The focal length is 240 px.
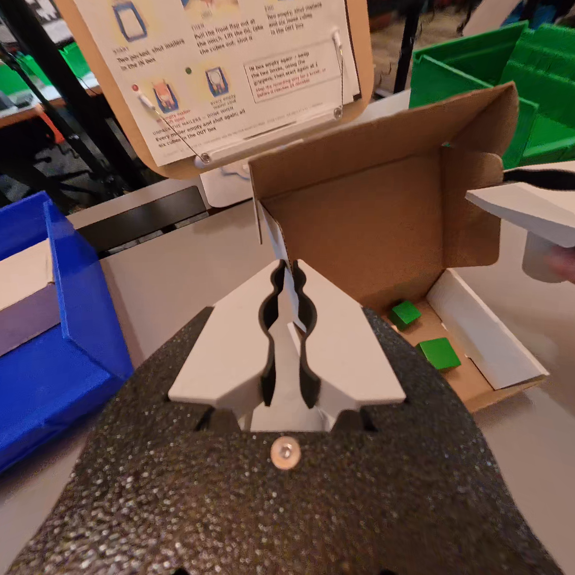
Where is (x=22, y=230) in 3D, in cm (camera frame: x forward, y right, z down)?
(33.7, -37.0, -8.0)

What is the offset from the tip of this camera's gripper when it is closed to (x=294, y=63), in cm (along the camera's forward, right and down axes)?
(15.4, 0.9, -27.0)

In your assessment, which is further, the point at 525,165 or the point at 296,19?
the point at 525,165

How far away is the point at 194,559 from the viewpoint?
1.48 inches

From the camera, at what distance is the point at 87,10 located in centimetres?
24.4

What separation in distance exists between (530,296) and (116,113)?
500mm

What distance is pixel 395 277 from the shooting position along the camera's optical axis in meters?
0.21

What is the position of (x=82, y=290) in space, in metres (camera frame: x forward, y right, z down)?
(0.260, -0.221, 0.003)

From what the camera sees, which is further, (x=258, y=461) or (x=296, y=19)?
(x=296, y=19)

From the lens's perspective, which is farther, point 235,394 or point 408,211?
point 408,211

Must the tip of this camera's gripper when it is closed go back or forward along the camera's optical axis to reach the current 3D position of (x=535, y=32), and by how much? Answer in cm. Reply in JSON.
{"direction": "forward", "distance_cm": 26.4}

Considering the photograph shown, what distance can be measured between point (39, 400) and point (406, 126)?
1.379ft

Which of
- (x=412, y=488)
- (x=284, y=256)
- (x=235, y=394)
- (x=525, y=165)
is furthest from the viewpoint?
(x=525, y=165)

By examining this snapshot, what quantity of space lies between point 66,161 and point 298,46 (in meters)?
3.03

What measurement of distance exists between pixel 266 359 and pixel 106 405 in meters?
0.27

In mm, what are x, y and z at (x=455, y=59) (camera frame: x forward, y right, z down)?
(444, 309, -420)

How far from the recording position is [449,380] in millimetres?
215

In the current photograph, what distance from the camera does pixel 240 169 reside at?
0.47 metres

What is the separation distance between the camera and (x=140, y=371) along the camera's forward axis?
71 mm

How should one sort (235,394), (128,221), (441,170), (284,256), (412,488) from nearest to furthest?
(412,488) → (235,394) → (284,256) → (441,170) → (128,221)

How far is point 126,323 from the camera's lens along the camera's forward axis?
0.31 metres

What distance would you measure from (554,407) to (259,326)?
266 millimetres

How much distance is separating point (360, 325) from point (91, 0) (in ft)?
1.33

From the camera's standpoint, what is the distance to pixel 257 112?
31.2cm

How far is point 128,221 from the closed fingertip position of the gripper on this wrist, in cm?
42.1

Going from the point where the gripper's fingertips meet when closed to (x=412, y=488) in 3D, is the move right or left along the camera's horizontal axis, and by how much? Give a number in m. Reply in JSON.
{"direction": "right", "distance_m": 0.023}

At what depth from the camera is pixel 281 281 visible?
126 millimetres
